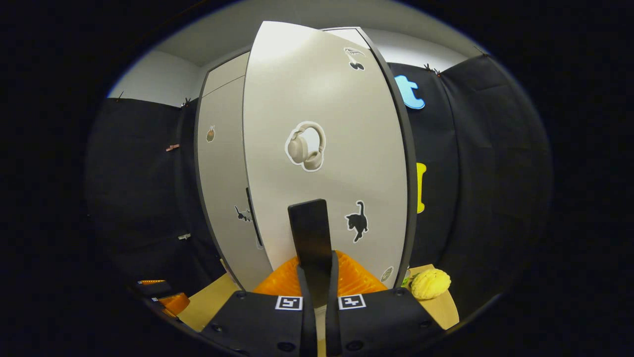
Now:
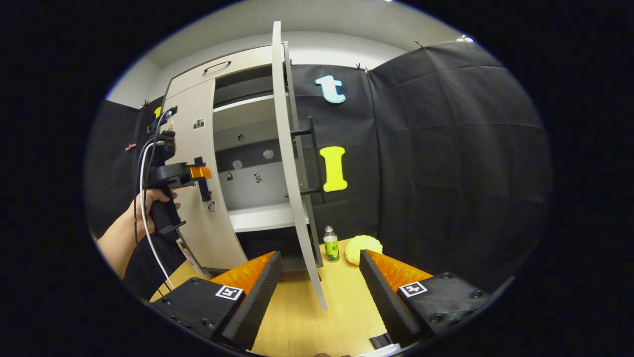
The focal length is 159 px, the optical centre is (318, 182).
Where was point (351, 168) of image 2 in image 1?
[431, 189]
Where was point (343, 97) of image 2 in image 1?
[421, 102]
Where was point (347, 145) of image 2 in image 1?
[428, 162]
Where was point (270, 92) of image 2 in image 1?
hidden
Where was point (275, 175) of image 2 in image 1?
hidden
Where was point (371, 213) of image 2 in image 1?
[440, 240]
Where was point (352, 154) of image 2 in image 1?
[432, 173]
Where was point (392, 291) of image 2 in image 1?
on the gripper
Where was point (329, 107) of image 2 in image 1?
[408, 114]
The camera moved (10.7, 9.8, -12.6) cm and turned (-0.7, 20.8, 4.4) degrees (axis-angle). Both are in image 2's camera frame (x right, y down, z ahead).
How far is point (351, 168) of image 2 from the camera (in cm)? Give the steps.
Match in image 1: (431, 189)
Lens distortion: too large to triangulate
Depth ~ 97.0 cm
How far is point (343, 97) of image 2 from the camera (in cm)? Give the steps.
Match in image 1: (421, 102)
Lens distortion: too large to triangulate
Depth ~ 91.8 cm
